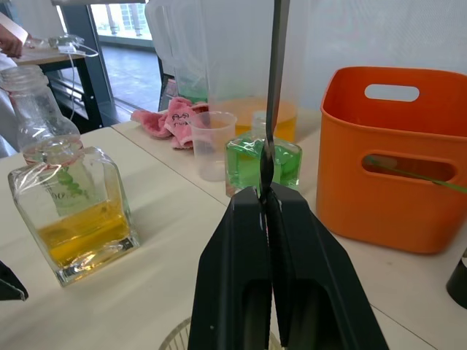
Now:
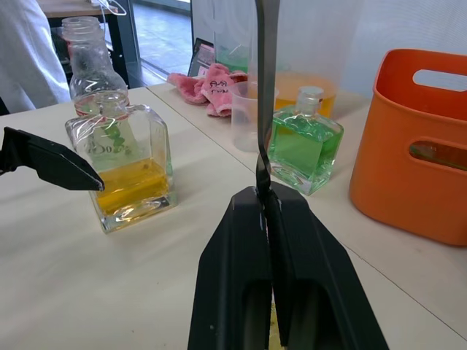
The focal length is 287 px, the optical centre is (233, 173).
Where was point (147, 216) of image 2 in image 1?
[109, 261]
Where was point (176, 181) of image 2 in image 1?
[139, 220]
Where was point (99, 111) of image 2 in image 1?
[43, 160]
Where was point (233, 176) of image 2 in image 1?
[199, 208]
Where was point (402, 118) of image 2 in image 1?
[350, 134]
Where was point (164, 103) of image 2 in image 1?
[129, 140]
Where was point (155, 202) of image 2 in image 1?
[117, 245]
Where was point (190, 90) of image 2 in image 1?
[154, 125]
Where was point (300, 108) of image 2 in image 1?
[256, 133]
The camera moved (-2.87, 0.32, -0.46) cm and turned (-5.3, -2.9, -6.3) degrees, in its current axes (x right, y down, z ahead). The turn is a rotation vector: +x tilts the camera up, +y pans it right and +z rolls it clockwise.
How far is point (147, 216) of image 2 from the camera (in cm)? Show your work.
Same point in image 1: (109, 261)
Lens distortion: small
With the camera's turn undone = (109, 261) rotated by (5.3, 2.9, 6.3) degrees = (121, 219)
Shift in x = 121 - 147 = -26 px
Pixels from centre = 121 - 233 = -112 px
Depth = (focal length * move right - pixels from centre * move ahead) / shift = (287 * (-2.87) - (-112) * (-0.46)) / (-26) = (-823.69 - 51.52) / (-26) = -875.21 / (-26) = 33.7 cm
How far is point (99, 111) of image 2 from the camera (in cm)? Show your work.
Same point in image 1: (43, 160)
Lens distortion: small
With the camera's turn undone = (43, 160) rotated by (5.3, 2.9, 6.3) degrees = (65, 114)
Shift in x = 65 - 99 = -34 px
Pixels from centre = 65 - 233 = -168 px
Depth = (focal length * move right - pixels from centre * move ahead) / shift = (287 * (-2.87) - (-168) * (-0.46)) / (-34) = (-823.69 - 77.28) / (-34) = -900.97 / (-34) = 26.5 cm
